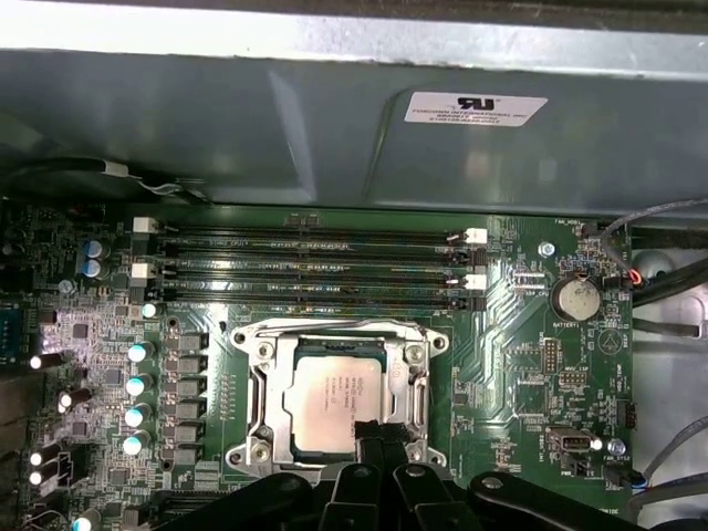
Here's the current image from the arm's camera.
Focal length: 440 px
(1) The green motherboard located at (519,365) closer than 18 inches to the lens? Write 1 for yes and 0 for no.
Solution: 1
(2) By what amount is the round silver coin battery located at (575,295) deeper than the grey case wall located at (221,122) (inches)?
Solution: 3.4 inches.
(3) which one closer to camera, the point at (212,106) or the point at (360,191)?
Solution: The point at (212,106).
